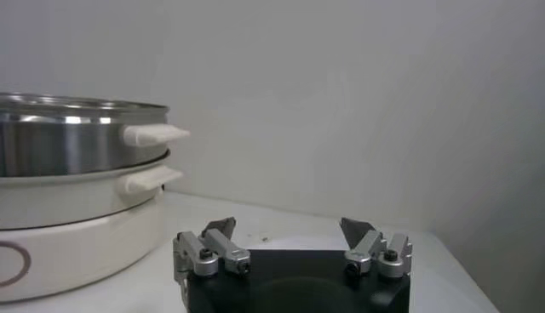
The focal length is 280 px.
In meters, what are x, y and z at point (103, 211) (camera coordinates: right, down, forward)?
(-0.207, 0.065, 0.333)

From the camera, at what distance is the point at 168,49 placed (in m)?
0.655

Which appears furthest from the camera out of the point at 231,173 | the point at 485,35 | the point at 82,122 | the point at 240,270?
the point at 231,173

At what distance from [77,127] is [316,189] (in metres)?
0.452

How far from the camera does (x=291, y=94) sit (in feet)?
1.972

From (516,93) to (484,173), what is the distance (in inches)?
6.04

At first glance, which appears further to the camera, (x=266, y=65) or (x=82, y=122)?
(x=266, y=65)

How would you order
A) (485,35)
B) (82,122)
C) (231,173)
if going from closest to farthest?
(82,122) → (485,35) → (231,173)

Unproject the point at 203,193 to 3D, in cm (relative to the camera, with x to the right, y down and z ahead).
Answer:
(-17.7, 8.7, 67.9)

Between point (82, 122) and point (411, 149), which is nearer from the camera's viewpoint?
point (82, 122)

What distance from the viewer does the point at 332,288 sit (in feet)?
0.436

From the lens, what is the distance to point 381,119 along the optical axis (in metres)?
0.562

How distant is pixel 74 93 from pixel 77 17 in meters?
0.189

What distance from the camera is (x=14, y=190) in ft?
0.903

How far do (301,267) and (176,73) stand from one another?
0.623 metres

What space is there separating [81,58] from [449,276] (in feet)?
3.029

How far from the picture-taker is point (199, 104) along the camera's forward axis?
659mm

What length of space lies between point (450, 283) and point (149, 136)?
467 mm

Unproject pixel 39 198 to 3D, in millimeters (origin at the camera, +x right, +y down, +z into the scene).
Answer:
(-246, 43, 288)

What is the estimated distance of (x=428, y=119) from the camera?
21.37 inches

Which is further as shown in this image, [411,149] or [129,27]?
[129,27]

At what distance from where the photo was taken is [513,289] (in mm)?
566

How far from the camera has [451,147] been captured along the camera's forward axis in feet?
1.780
